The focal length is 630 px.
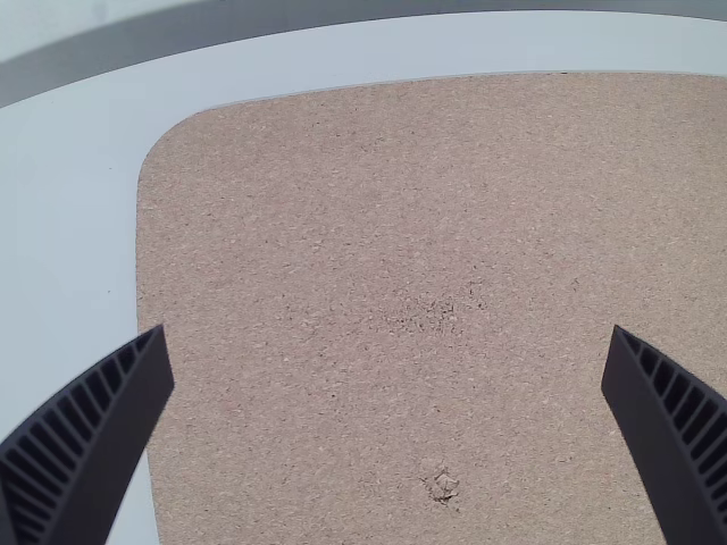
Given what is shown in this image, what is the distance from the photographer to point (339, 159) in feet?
0.92

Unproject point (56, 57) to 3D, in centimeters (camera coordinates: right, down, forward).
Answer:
(-39.9, -26.9, 59.5)

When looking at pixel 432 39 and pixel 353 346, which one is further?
pixel 432 39

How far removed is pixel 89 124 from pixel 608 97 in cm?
27.3

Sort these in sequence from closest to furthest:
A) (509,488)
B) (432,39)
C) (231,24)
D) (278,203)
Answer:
(509,488) → (278,203) → (432,39) → (231,24)

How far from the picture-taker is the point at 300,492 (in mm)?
232

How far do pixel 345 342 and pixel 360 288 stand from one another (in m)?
0.02

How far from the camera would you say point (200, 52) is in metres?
0.30

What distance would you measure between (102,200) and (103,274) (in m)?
0.04

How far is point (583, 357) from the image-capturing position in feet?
0.83

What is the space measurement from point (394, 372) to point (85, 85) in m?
0.23

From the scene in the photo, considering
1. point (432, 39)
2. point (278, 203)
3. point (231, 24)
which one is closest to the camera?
point (278, 203)

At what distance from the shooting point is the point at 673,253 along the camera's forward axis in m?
0.27

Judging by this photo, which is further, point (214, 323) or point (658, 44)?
point (658, 44)

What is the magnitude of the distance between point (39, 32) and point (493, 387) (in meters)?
0.63

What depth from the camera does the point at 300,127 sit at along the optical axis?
0.28 m

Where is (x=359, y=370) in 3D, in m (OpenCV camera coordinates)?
(-0.013, 0.035, 0.248)

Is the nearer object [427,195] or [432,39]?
[427,195]

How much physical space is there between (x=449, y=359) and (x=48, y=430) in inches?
7.23

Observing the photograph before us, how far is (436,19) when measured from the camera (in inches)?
12.16

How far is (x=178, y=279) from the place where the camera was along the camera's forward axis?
0.852ft

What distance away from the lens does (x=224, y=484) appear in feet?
0.76

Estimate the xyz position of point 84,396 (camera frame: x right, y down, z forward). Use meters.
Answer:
(-0.055, 0.020, 0.098)
